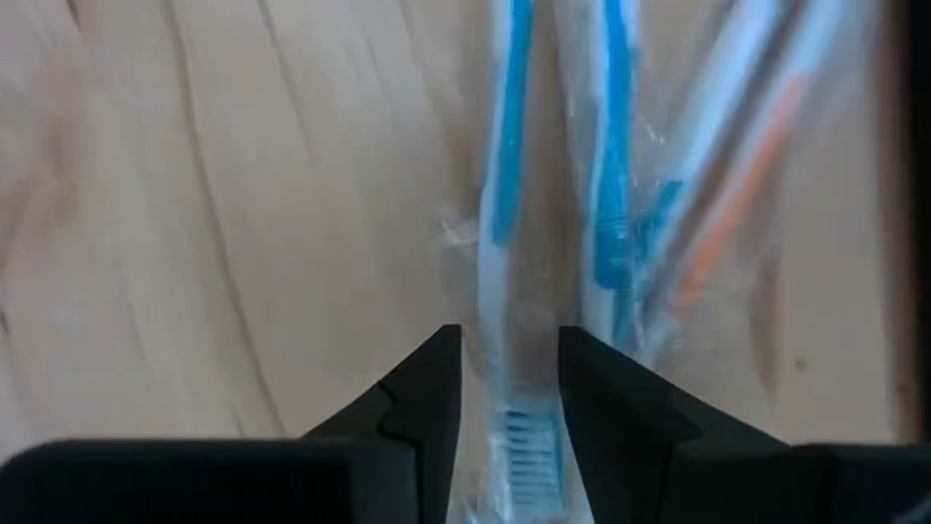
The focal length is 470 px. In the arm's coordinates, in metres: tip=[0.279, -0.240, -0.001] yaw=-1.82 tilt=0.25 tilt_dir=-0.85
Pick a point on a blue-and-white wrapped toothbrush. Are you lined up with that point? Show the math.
Blue-and-white wrapped toothbrush: at (501, 219)
Where the gripper would land: (505, 336)
Gap right in the image: about -0.001 m
Gap up in the image: about 0.029 m
Image right, in the arm's axes = (cos(yaw), sin(yaw)) = (cos(-1.82), sin(-1.82)) = (-0.247, -0.969)
Image up, in the arm's axes = (-sin(yaw), cos(yaw)) = (0.969, -0.247)
Move = gap right * image right + gap up * image up = -0.001 * (-0.247, -0.969) + 0.029 * (0.969, -0.247) = (0.028, -0.006) m
Goal = tip + move = (0.279, -0.240) + (0.028, -0.006) = (0.307, -0.246) m
Distance to move = sqrt(0.028^2 + (-0.006)^2) = 0.029 m
Lined up (within 0.02 m)? 0.029 >= 0.02, so no
